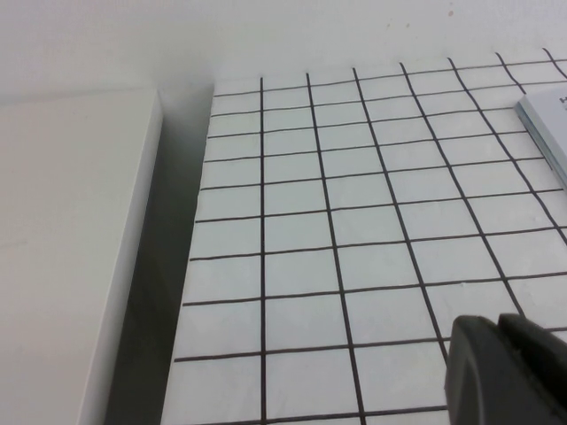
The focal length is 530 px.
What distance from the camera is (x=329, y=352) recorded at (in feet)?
1.086

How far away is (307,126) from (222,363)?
0.275 m

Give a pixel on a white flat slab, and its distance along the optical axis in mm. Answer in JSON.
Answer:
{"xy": [71, 247], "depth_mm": 411}

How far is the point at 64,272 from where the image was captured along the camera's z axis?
393 mm

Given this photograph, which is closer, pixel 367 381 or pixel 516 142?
pixel 367 381

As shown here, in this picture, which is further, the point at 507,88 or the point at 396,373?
the point at 507,88

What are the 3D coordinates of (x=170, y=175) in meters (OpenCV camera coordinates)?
(-0.139, -0.055, 0.677)

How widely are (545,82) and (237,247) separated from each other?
1.194ft

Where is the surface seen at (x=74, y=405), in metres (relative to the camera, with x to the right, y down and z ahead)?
(-0.120, 0.109, 0.317)

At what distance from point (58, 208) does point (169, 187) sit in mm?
244

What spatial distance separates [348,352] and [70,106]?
0.425 metres

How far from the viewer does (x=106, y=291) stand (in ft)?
1.255

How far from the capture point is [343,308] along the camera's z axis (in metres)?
0.359

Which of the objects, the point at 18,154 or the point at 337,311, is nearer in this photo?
the point at 337,311

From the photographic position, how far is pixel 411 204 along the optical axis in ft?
1.387

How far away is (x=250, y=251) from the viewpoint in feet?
1.322

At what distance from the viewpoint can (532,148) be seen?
46.7 centimetres

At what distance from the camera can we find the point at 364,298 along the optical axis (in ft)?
1.160
